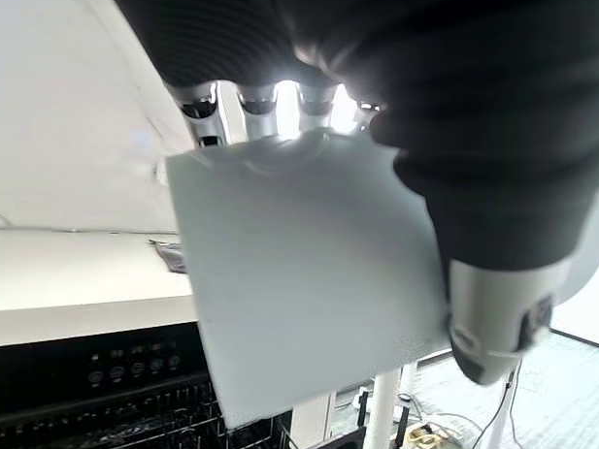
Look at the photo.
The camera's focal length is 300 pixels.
Can you tell if the spot at (125, 402) is closer to the camera than the spot at (514, 328)?
[1] No
[2] Yes
Answer: [1]
Guess how far the spot at (370, 157) is from the lens.
[1] 17.6 centimetres
[2] 5.3 centimetres
[3] 9.7 centimetres
Answer: [3]
Range to the spot at (109, 368)?
[1] 42.4 centimetres
[2] 88.5 centimetres
[3] 20.4 centimetres
[4] 184.5 centimetres
Answer: [1]
camera to the spot at (236, 382) distance pls
[1] 19.9 centimetres
[2] 8.1 centimetres
[3] 5.1 centimetres
[4] 12.7 centimetres
Answer: [2]
Check: the spot at (326, 251) nearer than 3.8 centimetres to camera?
[1] No
[2] Yes
Answer: [1]
